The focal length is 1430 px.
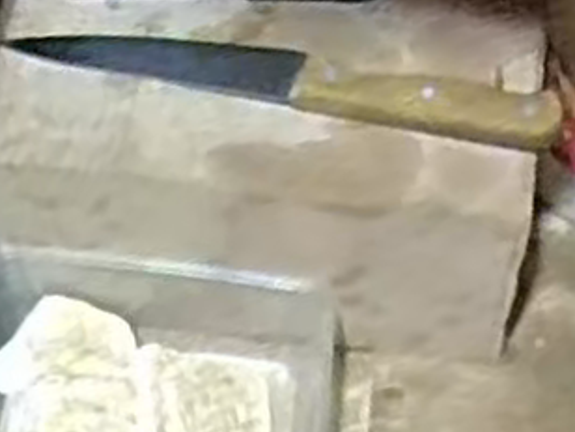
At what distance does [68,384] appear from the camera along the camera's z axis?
2.160 feet

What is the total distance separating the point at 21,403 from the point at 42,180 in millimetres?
109

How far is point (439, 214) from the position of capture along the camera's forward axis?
0.62 metres

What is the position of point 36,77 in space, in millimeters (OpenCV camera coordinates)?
(-116, -64, 656)

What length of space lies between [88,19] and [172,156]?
9.4 centimetres

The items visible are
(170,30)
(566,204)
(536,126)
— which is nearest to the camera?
(536,126)

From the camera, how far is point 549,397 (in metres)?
0.71

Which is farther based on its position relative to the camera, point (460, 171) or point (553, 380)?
point (553, 380)

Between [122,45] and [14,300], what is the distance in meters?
0.14

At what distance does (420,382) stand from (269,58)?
0.18 meters

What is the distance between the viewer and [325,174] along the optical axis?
0.62m

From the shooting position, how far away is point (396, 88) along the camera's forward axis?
2.054ft

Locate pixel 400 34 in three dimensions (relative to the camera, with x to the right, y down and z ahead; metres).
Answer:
(0.053, -0.084, 0.666)

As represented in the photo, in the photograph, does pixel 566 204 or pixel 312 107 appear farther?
pixel 566 204

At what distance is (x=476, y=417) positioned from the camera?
698 mm

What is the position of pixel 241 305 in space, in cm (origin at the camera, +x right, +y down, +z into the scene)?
(-2.4, 4.6, 73.6)

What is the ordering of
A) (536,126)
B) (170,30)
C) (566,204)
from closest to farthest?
1. (536,126)
2. (170,30)
3. (566,204)

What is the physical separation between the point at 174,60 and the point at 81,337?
0.14m

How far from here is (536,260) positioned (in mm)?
761

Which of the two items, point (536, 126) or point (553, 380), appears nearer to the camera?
point (536, 126)

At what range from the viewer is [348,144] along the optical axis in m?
0.64

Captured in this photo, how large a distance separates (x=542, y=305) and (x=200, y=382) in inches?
7.30

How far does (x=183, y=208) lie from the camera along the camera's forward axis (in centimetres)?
63.5
